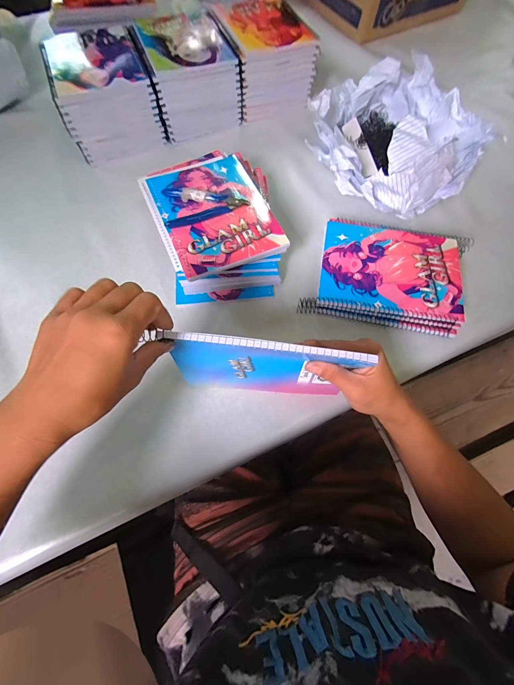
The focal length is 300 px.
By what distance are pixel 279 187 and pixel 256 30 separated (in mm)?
306

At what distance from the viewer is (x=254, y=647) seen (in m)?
0.230

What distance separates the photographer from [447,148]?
43.8 centimetres

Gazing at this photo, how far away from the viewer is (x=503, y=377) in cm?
104.6

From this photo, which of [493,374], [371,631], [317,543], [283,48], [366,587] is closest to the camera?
[371,631]

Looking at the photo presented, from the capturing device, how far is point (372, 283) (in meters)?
0.422

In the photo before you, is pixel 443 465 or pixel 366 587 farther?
pixel 443 465

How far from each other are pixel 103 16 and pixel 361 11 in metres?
0.590

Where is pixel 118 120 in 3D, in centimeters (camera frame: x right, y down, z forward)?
(-24.2, -38.8, 52.3)

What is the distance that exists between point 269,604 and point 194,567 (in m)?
0.174

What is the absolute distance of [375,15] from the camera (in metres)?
0.712

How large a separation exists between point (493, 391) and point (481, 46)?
3.506 ft

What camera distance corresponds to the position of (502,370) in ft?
3.444

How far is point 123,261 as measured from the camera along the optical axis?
1.578 ft

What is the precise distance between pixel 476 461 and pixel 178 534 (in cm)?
95.6

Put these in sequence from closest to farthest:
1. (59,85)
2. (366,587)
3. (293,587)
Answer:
(366,587), (293,587), (59,85)

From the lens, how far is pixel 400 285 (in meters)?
0.421

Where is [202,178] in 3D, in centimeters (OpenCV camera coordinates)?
(-8.3, -25.0, 45.5)

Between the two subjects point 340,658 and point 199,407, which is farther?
point 199,407

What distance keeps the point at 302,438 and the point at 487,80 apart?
1.121 m

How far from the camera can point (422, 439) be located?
1.000ft

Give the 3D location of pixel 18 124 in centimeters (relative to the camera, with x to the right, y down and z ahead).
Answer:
(-49.0, -44.9, 61.5)

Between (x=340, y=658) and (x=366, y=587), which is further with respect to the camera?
(x=366, y=587)
